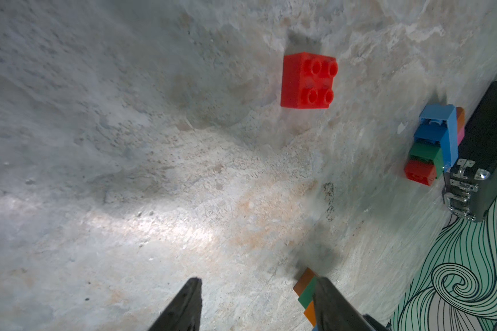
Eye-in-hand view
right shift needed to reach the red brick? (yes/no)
Yes.
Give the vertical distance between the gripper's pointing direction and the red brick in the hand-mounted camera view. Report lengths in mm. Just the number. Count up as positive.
82
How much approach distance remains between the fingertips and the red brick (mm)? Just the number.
78
